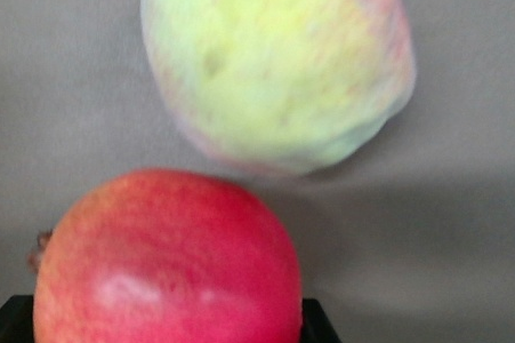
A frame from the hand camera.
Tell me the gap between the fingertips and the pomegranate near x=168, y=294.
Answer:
~6.3 cm
